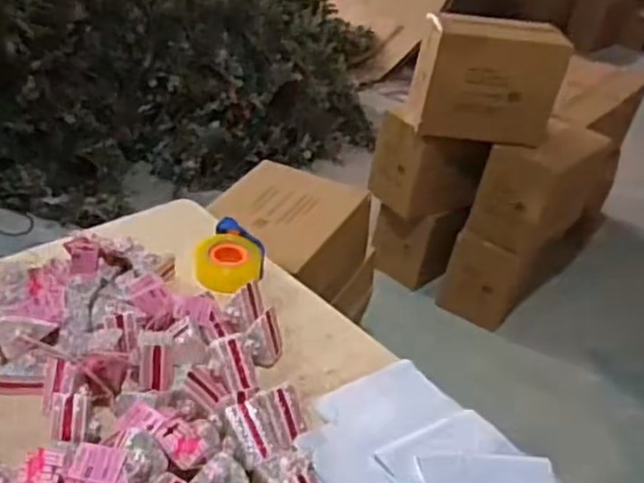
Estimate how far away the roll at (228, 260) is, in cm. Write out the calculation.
Endpoints: (193, 263), (262, 263)
Actual span ≈ 13.3 cm
Apparent span = 262 - 193 = 69 px
Focal length ≈ 690 px
Distance = focal length × actual span / apparent span = 690 × 13.3 / 69 = 133.0 cm
